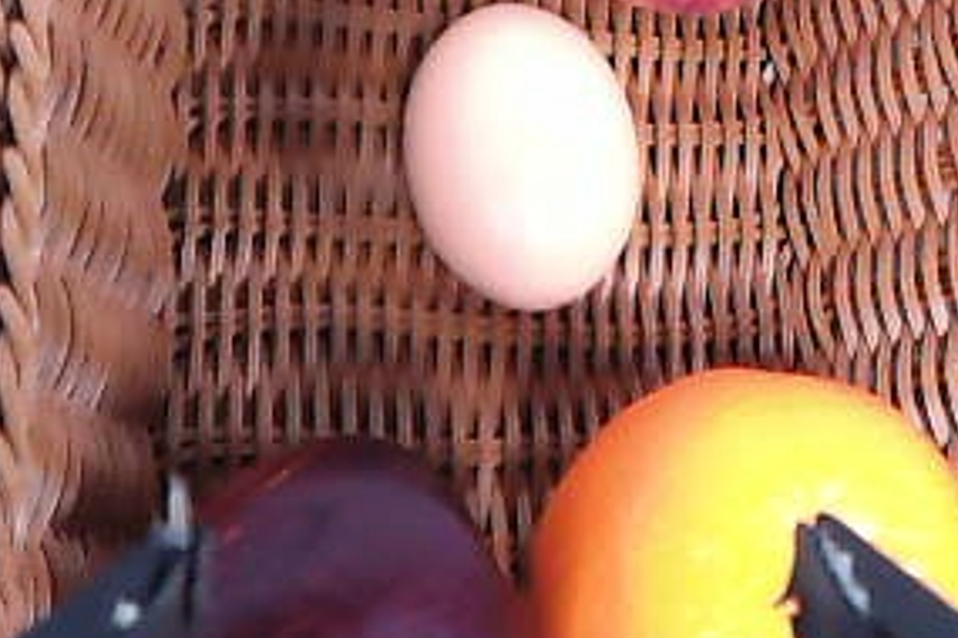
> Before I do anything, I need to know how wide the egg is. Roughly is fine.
approx. 4 centimetres
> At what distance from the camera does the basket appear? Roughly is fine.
approx. 29 centimetres
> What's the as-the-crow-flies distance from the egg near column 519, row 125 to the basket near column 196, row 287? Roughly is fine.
approx. 7 centimetres
